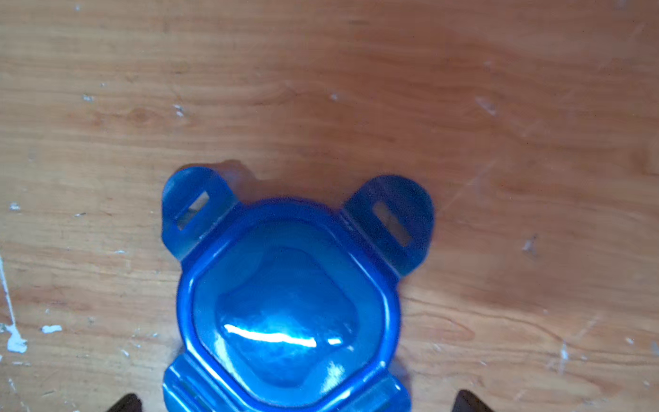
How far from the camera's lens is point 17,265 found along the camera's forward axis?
0.411ft

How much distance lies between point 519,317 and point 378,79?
9.7cm

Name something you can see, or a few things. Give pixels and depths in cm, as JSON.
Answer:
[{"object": "loose blue lid", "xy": [287, 315], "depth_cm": 11.6}]

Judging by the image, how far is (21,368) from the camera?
13.2 centimetres

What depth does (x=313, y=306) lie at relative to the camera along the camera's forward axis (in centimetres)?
11.6

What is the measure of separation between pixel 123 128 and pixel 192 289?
64 mm

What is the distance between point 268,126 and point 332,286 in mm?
59

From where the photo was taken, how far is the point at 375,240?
0.115 meters

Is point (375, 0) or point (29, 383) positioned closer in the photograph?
point (375, 0)

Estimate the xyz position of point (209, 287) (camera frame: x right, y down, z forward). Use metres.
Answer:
(-0.046, 0.029, 0.115)

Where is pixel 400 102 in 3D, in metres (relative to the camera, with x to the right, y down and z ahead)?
(0.024, -0.033, 0.116)

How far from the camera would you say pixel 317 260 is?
0.115 metres

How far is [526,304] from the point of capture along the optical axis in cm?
12.4

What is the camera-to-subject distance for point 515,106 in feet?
0.380

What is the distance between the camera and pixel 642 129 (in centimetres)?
11.6

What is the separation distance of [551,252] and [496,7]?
8.0cm
